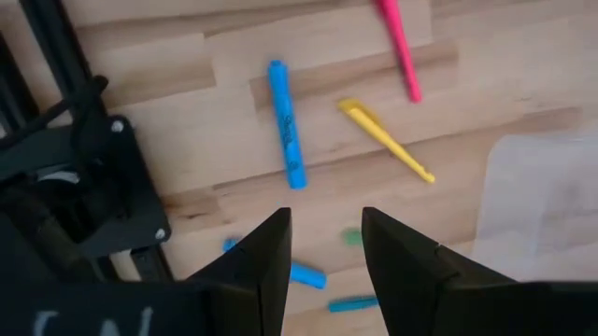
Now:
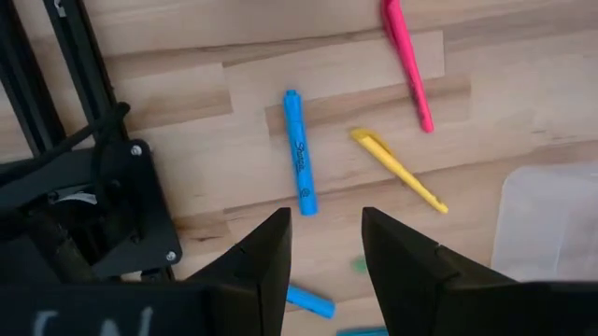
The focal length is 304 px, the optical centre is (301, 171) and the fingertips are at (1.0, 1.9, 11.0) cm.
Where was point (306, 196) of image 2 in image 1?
[294, 169]
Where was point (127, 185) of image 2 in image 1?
[110, 163]
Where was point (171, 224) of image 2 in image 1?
[158, 202]
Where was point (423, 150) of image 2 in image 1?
[411, 120]
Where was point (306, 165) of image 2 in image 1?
[294, 138]
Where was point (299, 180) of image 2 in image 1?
[287, 153]
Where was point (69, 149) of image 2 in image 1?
[44, 127]
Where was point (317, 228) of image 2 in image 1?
[306, 201]
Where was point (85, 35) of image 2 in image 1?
[53, 4]
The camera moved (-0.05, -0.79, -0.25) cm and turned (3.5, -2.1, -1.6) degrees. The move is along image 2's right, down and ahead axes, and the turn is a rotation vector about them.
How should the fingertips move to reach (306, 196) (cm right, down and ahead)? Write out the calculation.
Same point in image 1: (294, 169)
Lens distortion: small
Without the rotation = (294, 169) rotated by (-3.5, 2.1, 1.6) degrees = (305, 188)
Shift in y = 188 - 196 = -8 px, too small to triangulate
Estimated depth ≈ 29.3 cm
Right of the camera = (x - centre x) · depth / focal length = (306 - 301) · 29.3 / 304 = 0.5 cm
Down from the camera = (y - centre y) · depth / focal length = (196 - 171) · 29.3 / 304 = 2.4 cm
Offset = (right, down, depth) - fingertips = (0.5, 2.4, 29.3) - (1.0, 1.9, 11.0) = (-0.5, 0.5, 18.3) cm
Would the fingertips close on that exact spot? no
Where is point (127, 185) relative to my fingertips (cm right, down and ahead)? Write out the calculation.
Same point in image 1: (110, 163)
Lens distortion: small
Without the rotation = (110, 163) rotated by (-3.5, 2.1, 1.6) degrees = (125, 176)
Shift in y = 176 - 185 = -9 px, too small to triangulate
Estimated depth ≈ 26.9 cm
Right of the camera ≈ -15.6 cm
Down from the camera ≈ 1.3 cm
Offset = (right, down, depth) - fingertips = (-15.6, 1.3, 26.9) - (1.0, 1.9, 11.0) = (-16.6, -0.6, 15.9) cm
Would the fingertips close on that exact spot? no
